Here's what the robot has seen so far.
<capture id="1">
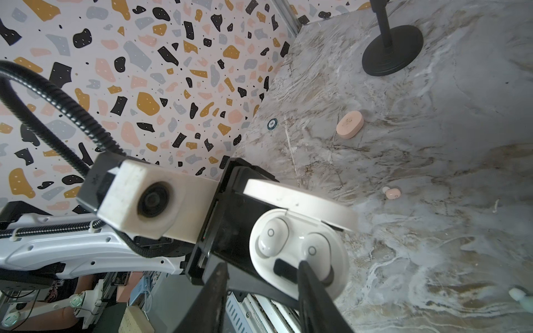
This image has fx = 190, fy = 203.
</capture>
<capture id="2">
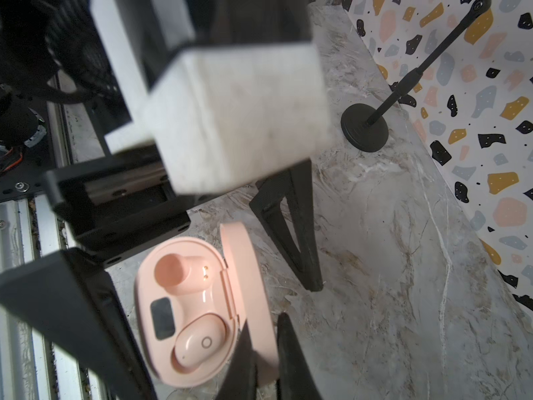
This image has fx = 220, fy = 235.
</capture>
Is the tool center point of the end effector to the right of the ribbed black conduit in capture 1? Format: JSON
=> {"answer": true}
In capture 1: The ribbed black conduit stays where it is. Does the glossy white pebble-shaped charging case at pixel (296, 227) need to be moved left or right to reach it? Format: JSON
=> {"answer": "left"}
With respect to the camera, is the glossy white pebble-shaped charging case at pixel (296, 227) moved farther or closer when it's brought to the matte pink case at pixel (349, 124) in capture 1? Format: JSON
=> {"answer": "farther"}
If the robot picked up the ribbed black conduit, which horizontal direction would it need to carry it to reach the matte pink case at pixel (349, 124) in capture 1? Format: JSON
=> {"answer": "right"}
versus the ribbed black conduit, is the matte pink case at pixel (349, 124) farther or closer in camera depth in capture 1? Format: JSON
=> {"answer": "farther"}
